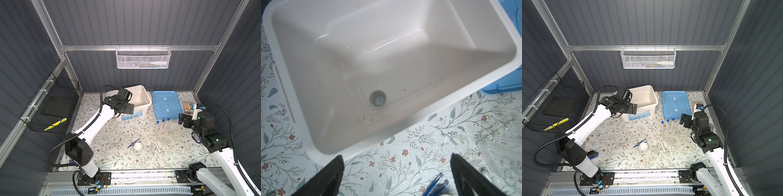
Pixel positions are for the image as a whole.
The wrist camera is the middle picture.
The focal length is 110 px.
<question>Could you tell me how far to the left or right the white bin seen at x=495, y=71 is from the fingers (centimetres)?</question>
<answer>right: 13.6 cm</answer>
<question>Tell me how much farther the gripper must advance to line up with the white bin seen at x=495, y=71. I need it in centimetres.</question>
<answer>8.8 cm</answer>
